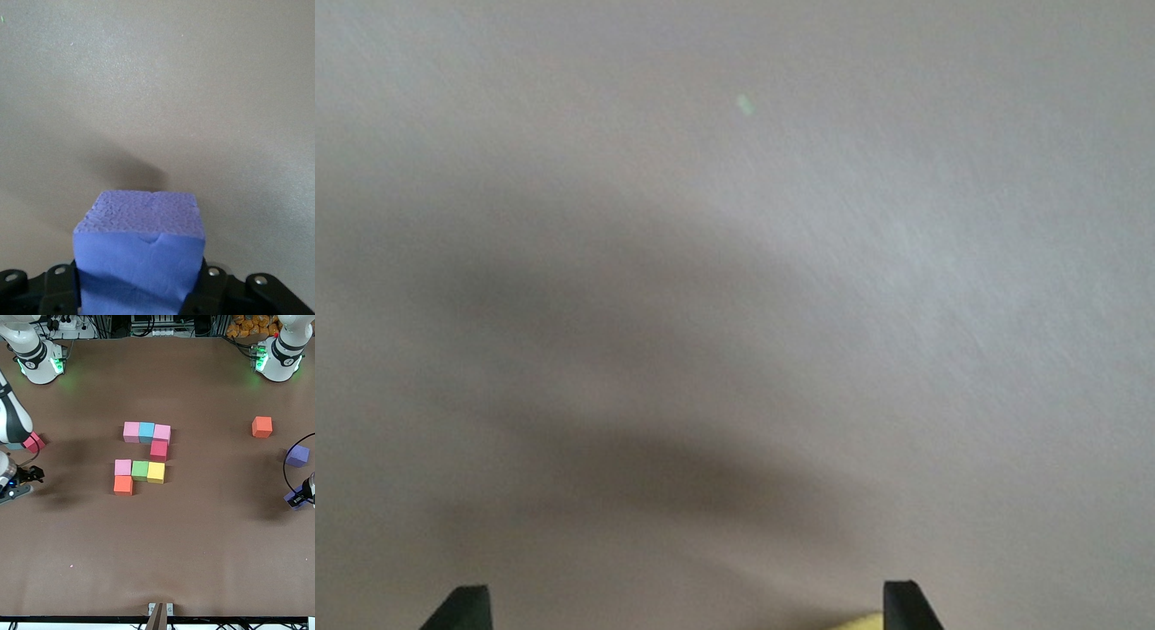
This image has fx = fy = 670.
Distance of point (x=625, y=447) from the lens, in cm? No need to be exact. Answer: The depth is 22 cm.
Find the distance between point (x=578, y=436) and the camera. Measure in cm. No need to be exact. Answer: That's 22 cm.
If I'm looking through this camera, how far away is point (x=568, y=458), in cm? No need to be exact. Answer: The camera is 22 cm from point (x=568, y=458).
